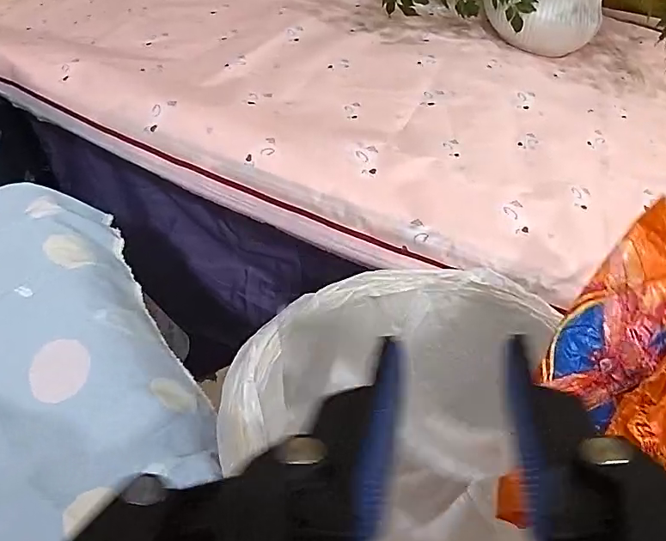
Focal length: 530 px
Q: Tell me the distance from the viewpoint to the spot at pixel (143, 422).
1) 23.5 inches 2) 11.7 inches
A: 2)
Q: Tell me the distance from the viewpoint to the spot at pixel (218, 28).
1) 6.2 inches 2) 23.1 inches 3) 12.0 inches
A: 2)
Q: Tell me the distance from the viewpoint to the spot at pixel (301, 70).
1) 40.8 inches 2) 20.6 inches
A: 2)
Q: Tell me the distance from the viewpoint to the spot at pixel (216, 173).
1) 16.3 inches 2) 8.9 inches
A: 1)
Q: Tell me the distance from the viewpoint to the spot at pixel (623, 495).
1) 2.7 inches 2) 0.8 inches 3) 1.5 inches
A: 1)
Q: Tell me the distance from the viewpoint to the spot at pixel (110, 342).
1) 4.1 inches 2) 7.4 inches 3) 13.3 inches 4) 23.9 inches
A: 3)
